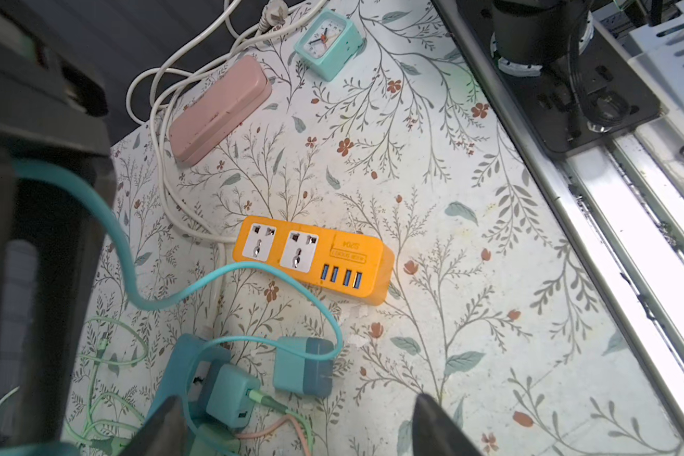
Q1. In order to align with the orange power strip @ (310, 253), should the arm translate left or right?
A1. right

Q2. How far must the jaws travel forward to reach the level of the orange power strip @ (310, 253)? Give it in mm.
A2. 203

Q3. Is the gripper going to be short of the loose teal adapter @ (302, 367) even after moving 320 mm in the direction it points?
A3. no

Q4. Lateral shift needed to align the end effector with the loose teal adapter @ (302, 367)? Give it in mm.
A4. right 6

Q5. Am I, at my fingertips, closer than 550 mm to the teal clock @ (328, 42)?
A5. yes

Q6. State the distance between the gripper fingertips and the pink case @ (220, 109). Give it in mm.
A6. 428

